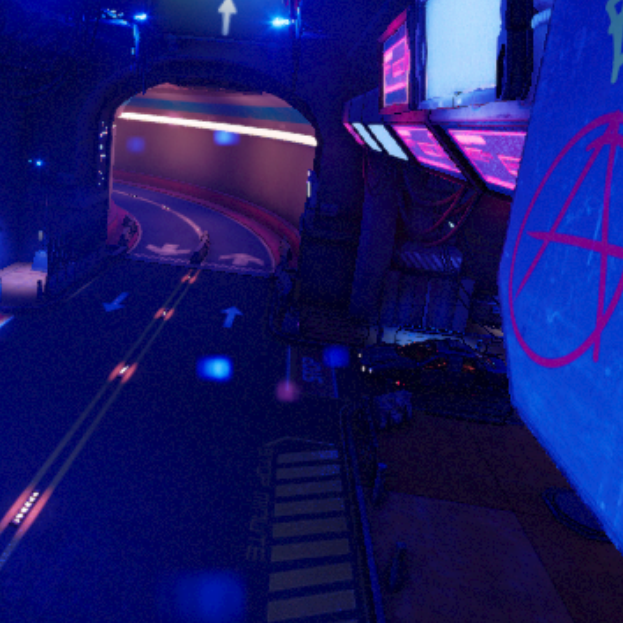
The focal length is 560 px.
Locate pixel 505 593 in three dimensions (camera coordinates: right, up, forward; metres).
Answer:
(3.85, -5.73, 13.50)

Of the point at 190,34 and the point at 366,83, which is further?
the point at 190,34

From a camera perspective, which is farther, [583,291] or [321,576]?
[321,576]

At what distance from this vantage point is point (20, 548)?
1187 centimetres

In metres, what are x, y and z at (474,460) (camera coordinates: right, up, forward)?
(4.55, -4.18, 18.32)

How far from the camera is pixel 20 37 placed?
61.5ft

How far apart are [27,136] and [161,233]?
15.1 meters

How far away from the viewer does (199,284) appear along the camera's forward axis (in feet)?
102

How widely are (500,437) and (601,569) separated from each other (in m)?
5.40

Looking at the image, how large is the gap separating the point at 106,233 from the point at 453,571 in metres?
28.3

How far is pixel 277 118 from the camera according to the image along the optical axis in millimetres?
45905

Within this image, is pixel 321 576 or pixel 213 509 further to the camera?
pixel 213 509

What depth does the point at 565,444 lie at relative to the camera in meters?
3.62

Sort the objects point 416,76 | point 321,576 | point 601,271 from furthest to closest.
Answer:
point 321,576 → point 416,76 → point 601,271

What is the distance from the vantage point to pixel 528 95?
5.24 meters

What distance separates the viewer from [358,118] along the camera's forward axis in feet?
64.2

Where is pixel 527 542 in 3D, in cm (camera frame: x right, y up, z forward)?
(488, -530, 1523)

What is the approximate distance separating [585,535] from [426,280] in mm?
13929

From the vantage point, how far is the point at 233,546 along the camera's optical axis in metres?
13.3

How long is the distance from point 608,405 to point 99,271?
30.2m

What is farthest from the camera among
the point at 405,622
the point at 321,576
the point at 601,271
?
the point at 321,576

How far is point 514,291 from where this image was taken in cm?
448

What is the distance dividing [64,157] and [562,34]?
29.1 m
